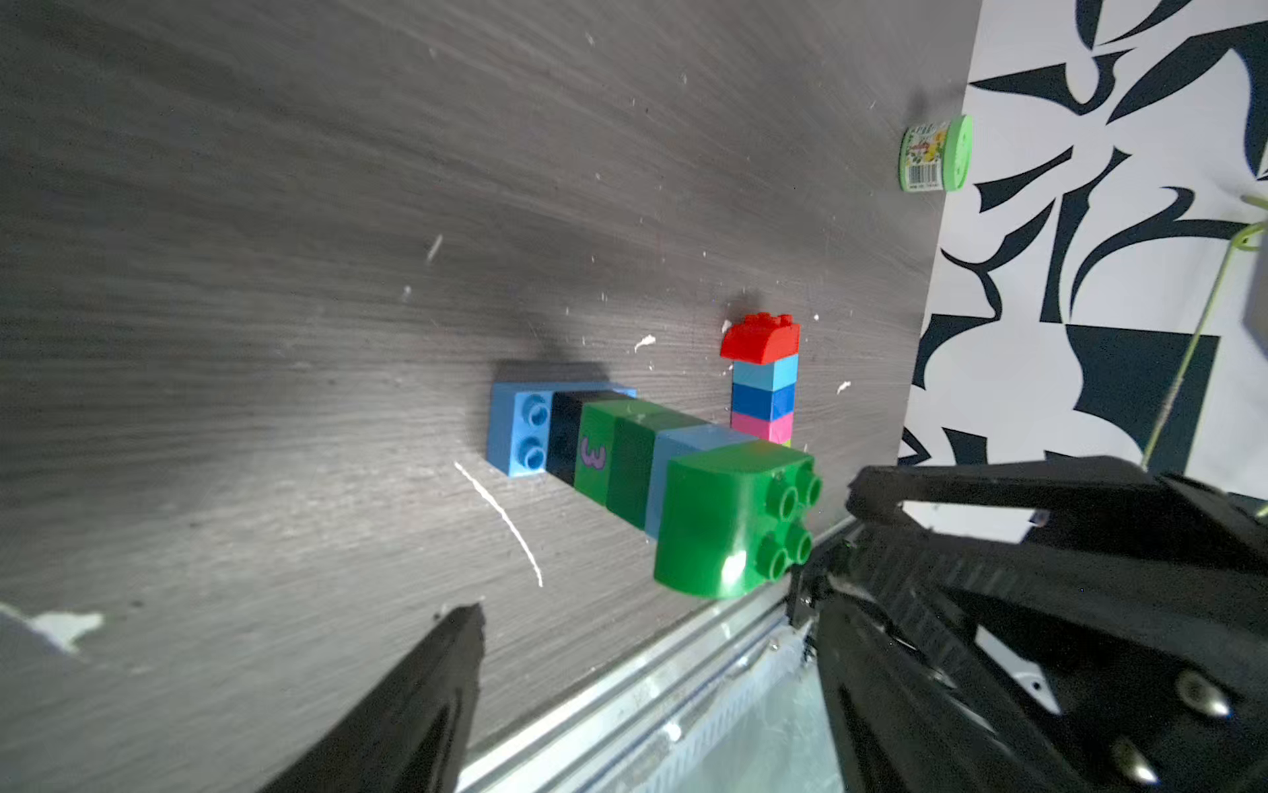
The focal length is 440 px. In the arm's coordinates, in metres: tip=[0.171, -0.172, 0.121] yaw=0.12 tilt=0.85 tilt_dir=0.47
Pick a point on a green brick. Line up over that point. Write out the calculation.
Green brick: at (741, 491)
Going straight down, the gripper lands at: (437, 482)
Error right in the picture ~ 0.031 m
Error up in the picture ~ 0.021 m (measured parallel to the ground, though from here the point appears below the landing spot)
Picture right, in the arm's axes = (cos(yaw), sin(yaw)) = (cos(0.12), sin(0.12)) = (0.993, 0.120)
Picture up, in the arm's axes = (-sin(yaw), cos(yaw)) = (-0.120, 0.993)
Move = error right * picture right + error up * picture up = 0.031 * (0.993, 0.120) + 0.021 * (-0.120, 0.993) = (0.028, 0.025) m
Target = tip + move = (0.171, -0.172) + (0.028, 0.025) = (0.199, -0.147) m
Distance to move = sqrt(0.028**2 + 0.025**2) = 0.038 m
Already lined up (within 0.02 m)? 0.038 >= 0.02, so no
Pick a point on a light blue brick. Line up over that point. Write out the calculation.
Light blue brick: at (776, 375)
Going straight down, the gripper lands at: (437, 482)
Error right in the picture ~ 0.199 m
Error up in the picture ~ 0.014 m
Picture right, in the arm's axes = (cos(yaw), sin(yaw)) = (cos(0.12), sin(0.12)) = (0.993, 0.120)
Picture up, in the arm's axes = (-sin(yaw), cos(yaw)) = (-0.120, 0.993)
Move = error right * picture right + error up * picture up = 0.199 * (0.993, 0.120) + 0.014 * (-0.120, 0.993) = (0.196, 0.038) m
Target = tip + move = (0.171, -0.172) + (0.196, 0.038) = (0.367, -0.134) m
Distance to move = sqrt(0.196**2 + 0.038**2) = 0.200 m
Already lined up (within 0.02 m)? 0.200 >= 0.02, so no
